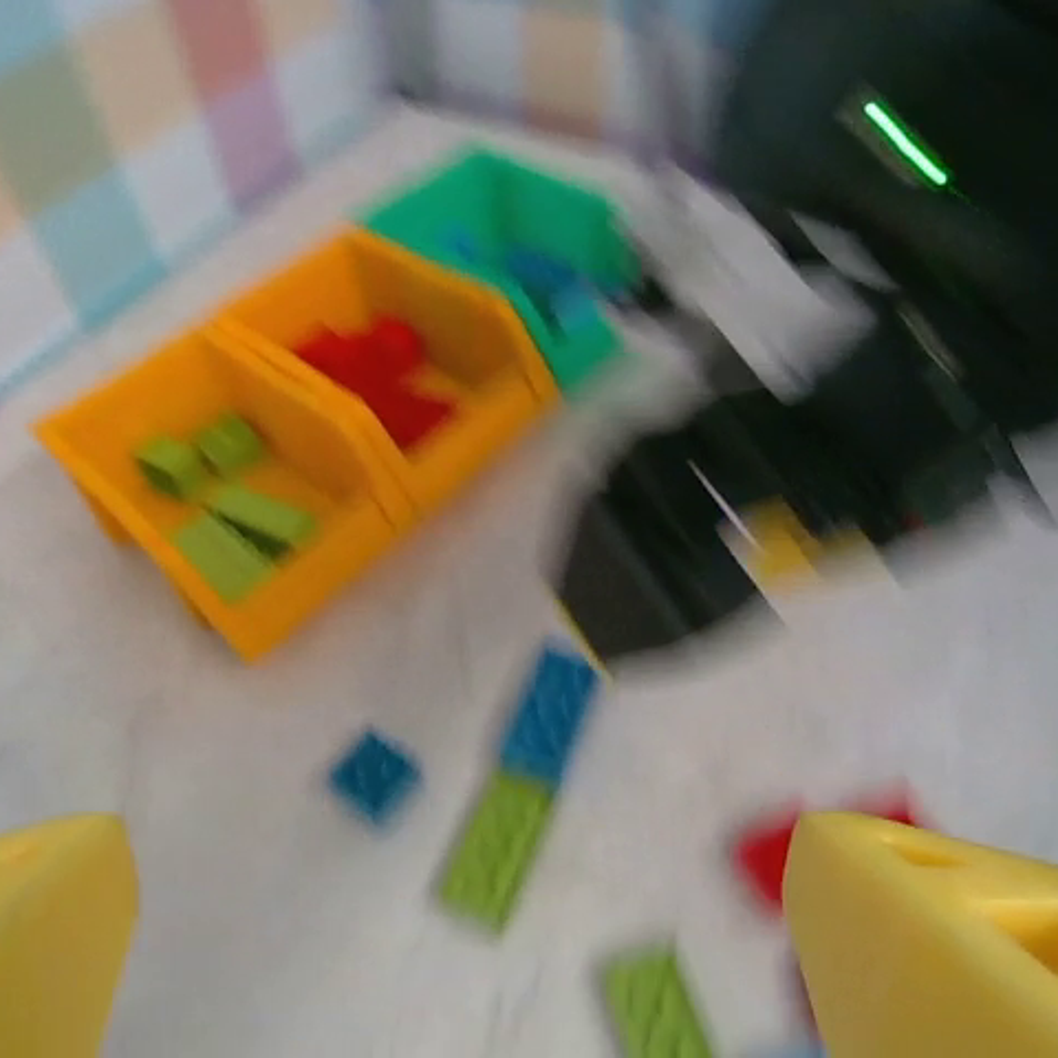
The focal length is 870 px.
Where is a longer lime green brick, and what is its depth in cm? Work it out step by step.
Position in the image: (497, 847)
Opposite edges: (467, 915), (525, 779)
Span in pixels = √((525 − 467)² + (915 − 779)²) = 148 px
Real span ≈ 6.3 cm
Depth = focal length × real span ÷ span in pixels = 870 × 6.3 ÷ 148 = 37.0 cm
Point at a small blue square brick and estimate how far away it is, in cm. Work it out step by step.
Position in the image: (373, 776)
Opposite edges: (351, 805), (400, 749)
Span in pixels = √((400 − 351)² + (805 − 749)²) = 74 px
Real span ≈ 3.3 cm
Depth = focal length × real span ÷ span in pixels = 870 × 3.3 ÷ 74 = 38.8 cm
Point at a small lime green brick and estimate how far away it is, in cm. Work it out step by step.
Position in the image: (168, 461)
Opposite edges: (148, 442), (195, 489)
Span in pixels = √((195 − 148)² + (489 − 442)²) = 66 px
Real span ≈ 3.9 cm
Depth = focal length × real span ÷ span in pixels = 870 × 3.9 ÷ 66 = 51.4 cm
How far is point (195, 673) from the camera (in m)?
0.46
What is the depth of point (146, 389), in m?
0.50
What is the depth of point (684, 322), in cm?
27.9
